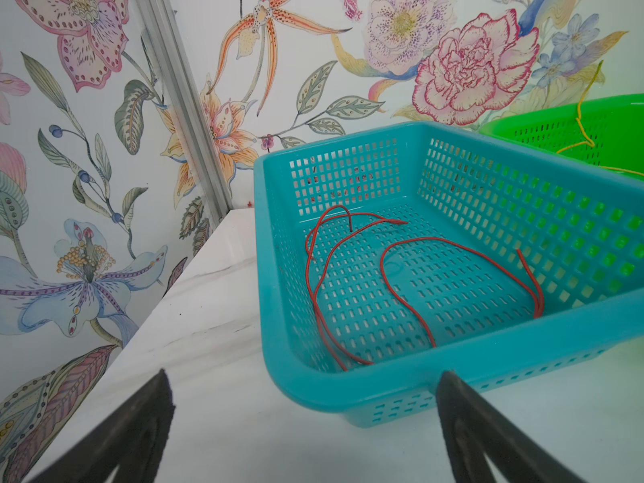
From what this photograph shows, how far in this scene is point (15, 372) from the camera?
9.31 inches

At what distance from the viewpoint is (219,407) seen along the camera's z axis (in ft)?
0.689

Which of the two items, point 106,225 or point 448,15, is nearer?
point 106,225

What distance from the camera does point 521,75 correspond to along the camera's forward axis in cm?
39.2

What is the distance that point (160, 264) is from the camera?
0.412 meters

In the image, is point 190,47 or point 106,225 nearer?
point 106,225

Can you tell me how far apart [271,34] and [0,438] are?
0.528 m

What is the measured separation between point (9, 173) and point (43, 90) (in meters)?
0.092

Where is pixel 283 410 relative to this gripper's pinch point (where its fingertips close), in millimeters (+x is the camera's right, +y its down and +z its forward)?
(-23, 70, 108)

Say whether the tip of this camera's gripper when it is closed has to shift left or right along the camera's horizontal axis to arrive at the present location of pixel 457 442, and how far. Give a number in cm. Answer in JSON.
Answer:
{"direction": "right", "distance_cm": 4.8}

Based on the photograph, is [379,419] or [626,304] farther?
[379,419]

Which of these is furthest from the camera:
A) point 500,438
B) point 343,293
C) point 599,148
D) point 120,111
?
point 599,148

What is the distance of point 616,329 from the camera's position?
0.394 feet

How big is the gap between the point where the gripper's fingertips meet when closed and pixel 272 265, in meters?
0.084

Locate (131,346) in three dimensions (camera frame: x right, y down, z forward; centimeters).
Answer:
(-19.8, 10.2, 27.0)

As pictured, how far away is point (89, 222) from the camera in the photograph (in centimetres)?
30.5

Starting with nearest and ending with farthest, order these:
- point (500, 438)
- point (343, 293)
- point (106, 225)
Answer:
point (500, 438) < point (343, 293) < point (106, 225)

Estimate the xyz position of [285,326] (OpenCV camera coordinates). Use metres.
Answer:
(-0.018, 0.038, 0.131)

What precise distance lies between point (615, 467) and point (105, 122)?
536 mm

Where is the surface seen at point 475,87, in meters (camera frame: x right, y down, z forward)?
(0.223, -0.211, 0.405)

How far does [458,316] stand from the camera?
248 mm

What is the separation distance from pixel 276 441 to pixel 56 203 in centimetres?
31.5

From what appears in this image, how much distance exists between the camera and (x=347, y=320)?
0.844ft

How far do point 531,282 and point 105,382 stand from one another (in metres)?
0.399

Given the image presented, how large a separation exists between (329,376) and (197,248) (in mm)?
458

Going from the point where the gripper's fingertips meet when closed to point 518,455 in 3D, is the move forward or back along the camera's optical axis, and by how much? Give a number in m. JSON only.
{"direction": "back", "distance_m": 0.031}

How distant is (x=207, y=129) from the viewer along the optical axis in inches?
18.74
